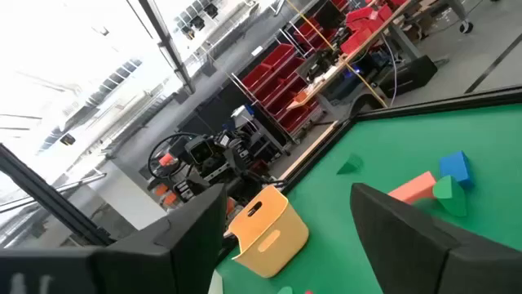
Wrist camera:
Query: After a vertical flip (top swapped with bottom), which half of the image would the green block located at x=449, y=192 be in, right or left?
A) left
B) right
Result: B)
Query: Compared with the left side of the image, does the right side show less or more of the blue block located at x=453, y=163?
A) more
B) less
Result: A)
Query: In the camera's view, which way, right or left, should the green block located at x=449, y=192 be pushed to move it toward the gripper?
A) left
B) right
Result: A)
